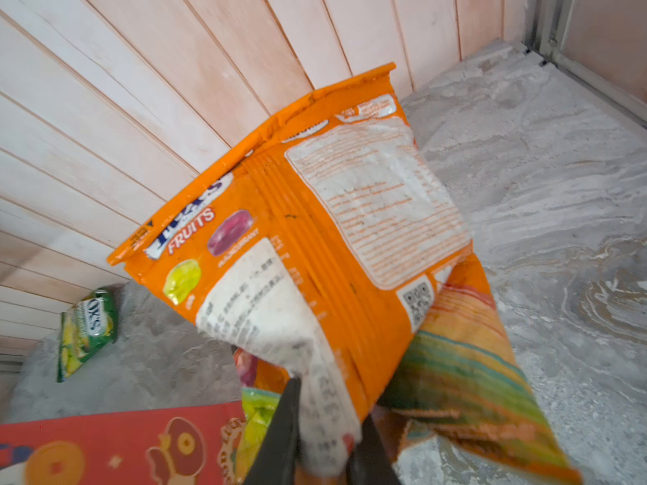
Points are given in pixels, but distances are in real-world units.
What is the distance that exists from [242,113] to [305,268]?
330 mm

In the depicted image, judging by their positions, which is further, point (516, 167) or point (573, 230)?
point (516, 167)

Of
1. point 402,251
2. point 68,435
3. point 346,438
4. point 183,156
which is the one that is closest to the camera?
point 346,438

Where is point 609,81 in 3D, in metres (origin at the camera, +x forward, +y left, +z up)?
(0.322, -0.337, 0.178)

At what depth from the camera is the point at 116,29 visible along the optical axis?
26.3cm

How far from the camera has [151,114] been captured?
0.328 meters

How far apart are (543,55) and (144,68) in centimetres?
48.4

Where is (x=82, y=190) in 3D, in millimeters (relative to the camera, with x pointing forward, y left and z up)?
(380, 345, 70)

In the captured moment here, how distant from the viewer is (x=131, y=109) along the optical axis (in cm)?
31.9

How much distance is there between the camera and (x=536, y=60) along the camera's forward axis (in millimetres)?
330

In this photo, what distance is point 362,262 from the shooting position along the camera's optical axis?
3.54 inches

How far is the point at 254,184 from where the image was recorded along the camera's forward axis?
0.108 m

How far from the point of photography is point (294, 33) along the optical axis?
301mm

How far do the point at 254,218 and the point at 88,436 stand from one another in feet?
0.579

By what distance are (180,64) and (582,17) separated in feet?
1.513

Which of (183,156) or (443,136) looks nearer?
(443,136)

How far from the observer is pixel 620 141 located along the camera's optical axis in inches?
9.90

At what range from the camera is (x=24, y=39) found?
0.823 ft

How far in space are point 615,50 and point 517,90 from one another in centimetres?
10.2

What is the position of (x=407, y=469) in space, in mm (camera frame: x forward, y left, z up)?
(231, -70, -178)

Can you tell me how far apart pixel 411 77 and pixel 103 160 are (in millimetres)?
430

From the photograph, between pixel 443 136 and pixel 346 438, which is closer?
pixel 346 438

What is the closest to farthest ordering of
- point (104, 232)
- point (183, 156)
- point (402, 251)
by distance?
point (402, 251) < point (183, 156) < point (104, 232)
